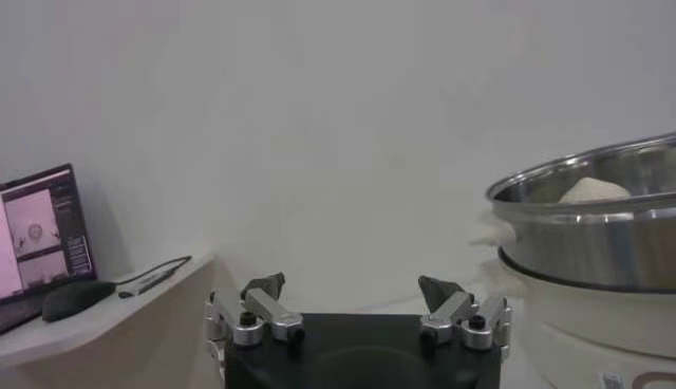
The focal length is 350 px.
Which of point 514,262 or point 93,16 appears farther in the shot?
point 93,16

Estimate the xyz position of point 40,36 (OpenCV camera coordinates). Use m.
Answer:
(-0.643, -0.342, 0.741)

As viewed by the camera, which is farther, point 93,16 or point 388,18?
point 93,16

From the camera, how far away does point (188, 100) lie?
714 millimetres

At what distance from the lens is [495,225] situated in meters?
0.355

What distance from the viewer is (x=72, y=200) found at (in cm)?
70.2

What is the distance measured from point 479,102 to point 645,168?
288 mm

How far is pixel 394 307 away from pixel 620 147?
448 millimetres

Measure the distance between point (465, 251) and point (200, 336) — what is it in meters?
0.595

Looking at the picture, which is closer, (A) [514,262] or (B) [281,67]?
(A) [514,262]

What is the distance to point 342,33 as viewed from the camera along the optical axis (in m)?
0.667

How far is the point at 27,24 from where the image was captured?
743mm

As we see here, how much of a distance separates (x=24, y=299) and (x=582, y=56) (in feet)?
3.864

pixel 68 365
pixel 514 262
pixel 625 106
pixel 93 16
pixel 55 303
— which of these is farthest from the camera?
pixel 68 365

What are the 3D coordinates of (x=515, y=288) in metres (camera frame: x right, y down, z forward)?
(0.182, 0.095, 0.357)

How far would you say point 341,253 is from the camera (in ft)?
2.316

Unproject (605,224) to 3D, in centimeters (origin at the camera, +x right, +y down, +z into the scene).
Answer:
(20.2, 2.2, 26.1)

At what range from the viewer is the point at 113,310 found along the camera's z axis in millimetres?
462

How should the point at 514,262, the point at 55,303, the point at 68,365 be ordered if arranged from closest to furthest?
the point at 514,262, the point at 55,303, the point at 68,365

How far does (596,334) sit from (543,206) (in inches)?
4.69

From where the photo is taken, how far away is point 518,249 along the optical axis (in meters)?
0.345

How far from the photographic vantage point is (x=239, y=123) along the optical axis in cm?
70.6

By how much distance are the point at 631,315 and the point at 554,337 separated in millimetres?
88
